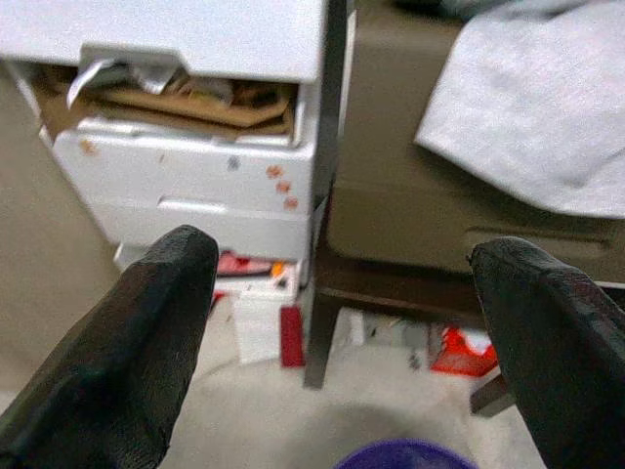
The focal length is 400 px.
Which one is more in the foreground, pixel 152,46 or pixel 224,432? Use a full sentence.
Comparing pixel 152,46 and pixel 224,432, the smaller distance from the camera belongs to pixel 152,46.

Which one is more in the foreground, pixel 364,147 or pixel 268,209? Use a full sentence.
Comparing pixel 364,147 and pixel 268,209, the smaller distance from the camera belongs to pixel 364,147.

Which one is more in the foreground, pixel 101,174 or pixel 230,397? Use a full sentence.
Comparing pixel 101,174 and pixel 230,397, the smaller distance from the camera belongs to pixel 101,174.

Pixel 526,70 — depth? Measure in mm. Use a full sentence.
The camera depth at pixel 526,70 is 254 mm.

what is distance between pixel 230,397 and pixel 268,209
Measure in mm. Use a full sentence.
The actual distance between pixel 230,397 and pixel 268,209 is close to 415 mm.

